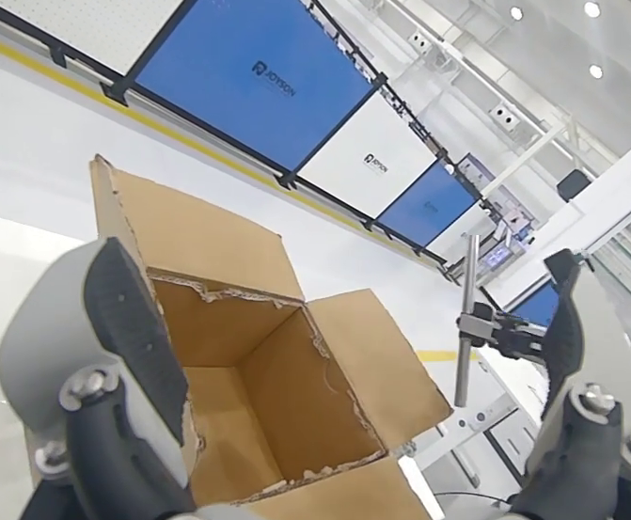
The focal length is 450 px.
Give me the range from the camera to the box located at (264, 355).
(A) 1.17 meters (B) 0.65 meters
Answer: (B) 0.65 meters
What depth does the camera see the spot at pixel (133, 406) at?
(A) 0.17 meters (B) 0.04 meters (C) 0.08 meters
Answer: (C) 0.08 meters
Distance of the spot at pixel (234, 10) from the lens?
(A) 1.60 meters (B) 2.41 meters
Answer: (B) 2.41 meters
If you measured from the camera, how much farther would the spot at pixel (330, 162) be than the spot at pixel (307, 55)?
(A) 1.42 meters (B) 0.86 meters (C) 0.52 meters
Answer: (B) 0.86 meters
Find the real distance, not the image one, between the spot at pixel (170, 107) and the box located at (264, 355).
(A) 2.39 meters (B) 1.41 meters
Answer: (A) 2.39 meters
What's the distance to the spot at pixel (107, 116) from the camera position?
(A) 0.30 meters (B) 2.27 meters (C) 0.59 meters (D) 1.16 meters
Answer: (B) 2.27 meters
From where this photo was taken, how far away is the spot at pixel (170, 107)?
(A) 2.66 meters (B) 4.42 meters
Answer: (A) 2.66 meters
